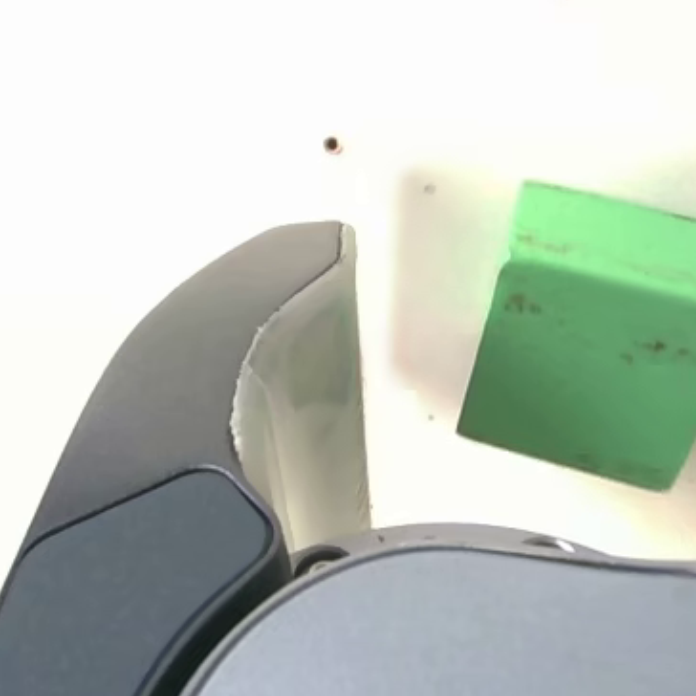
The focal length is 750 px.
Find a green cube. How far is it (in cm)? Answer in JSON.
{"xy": [616, 326], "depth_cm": 12.5}
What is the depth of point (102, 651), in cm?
5.9
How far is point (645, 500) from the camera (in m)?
0.185
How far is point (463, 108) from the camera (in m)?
0.154
